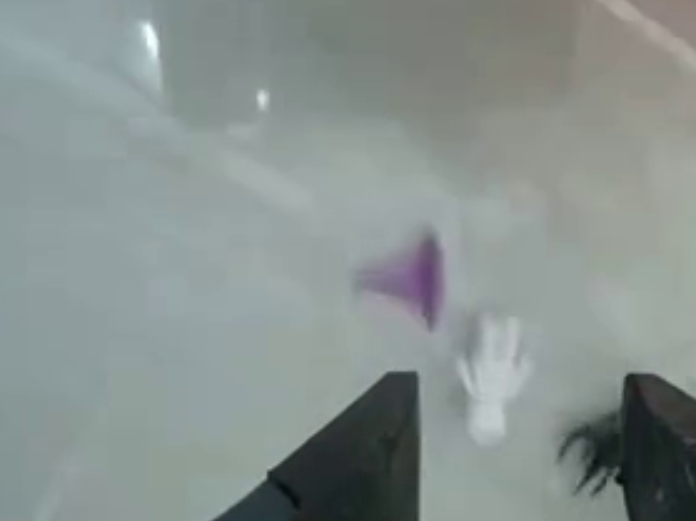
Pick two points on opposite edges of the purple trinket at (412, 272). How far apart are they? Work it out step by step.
Actual size: about 2.1 cm
Edge pixels: (396, 301), (435, 234)
Size in pixels = sqrt((435 - 396)^2 + (301 - 234)^2) = 78 px
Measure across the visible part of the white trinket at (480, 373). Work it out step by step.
Actual size: about 2.2 cm
Edge pixels: (454, 362), (523, 391)
Size in pixels = sqrt((523 - 454)^2 + (391 - 362)^2) = 75 px
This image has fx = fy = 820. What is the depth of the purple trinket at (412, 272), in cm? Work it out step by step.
Distance from the camera = focal length * actual size / size in pixels = 820 * 2.1 / 78 = 22.1 cm
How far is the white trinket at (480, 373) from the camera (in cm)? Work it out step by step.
Distance from the camera = focal length * actual size / size in pixels = 820 * 2.2 / 75 = 24.1 cm
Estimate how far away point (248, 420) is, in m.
0.226
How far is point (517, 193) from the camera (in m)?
0.209
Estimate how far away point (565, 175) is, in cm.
20.9
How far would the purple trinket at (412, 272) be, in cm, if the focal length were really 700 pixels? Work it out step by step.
Distance from the camera = focal length * actual size / size in pixels = 700 * 2.1 / 78 = 18.8 cm
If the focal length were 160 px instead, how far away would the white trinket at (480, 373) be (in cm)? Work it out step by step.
Distance from the camera = focal length * actual size / size in pixels = 160 * 2.2 / 75 = 4.7 cm
